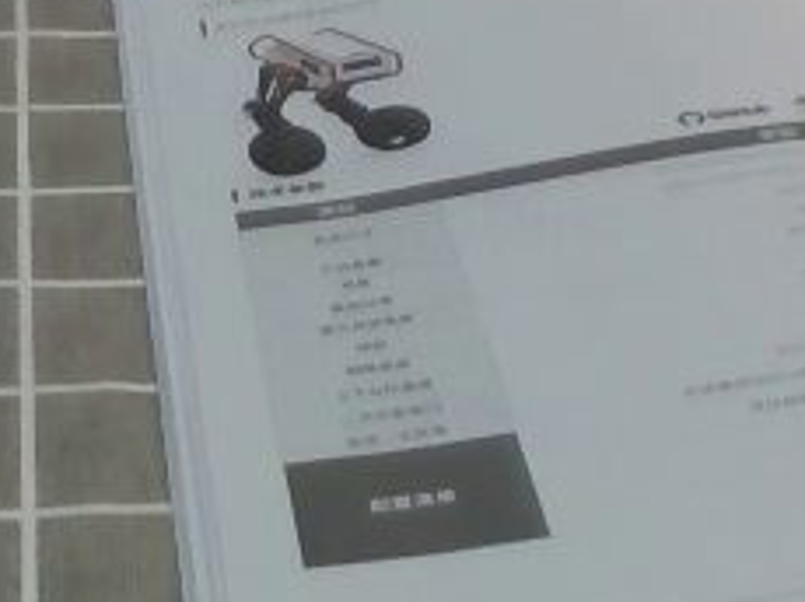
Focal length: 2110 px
Suppose a hand passes sideways just in front of the lens, blocking the dark rectangle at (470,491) earlier than the booklet. From which side, right or left, did it enter? left
Suppose a fan blew on the booklet from the side that faces away from the centre of the picture. Which way would it get pushed, left or right? left
